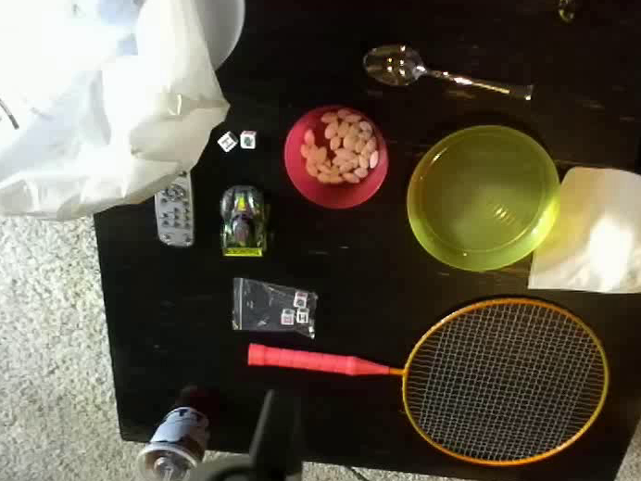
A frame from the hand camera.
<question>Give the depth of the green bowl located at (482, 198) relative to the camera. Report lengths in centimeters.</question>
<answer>The green bowl located at (482, 198) sits about 84.9 centimeters away.</answer>
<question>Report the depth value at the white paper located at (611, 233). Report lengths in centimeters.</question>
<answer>Estimated at 86.6 centimeters.</answer>
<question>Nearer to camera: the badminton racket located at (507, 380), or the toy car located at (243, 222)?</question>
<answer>The toy car is in front.</answer>
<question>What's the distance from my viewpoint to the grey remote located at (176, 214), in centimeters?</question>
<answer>86.7 centimeters, roughly.</answer>
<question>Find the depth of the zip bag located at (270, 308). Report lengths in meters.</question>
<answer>0.948 meters or so.</answer>
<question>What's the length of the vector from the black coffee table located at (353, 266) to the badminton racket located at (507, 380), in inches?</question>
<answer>11.5 inches or so.</answer>
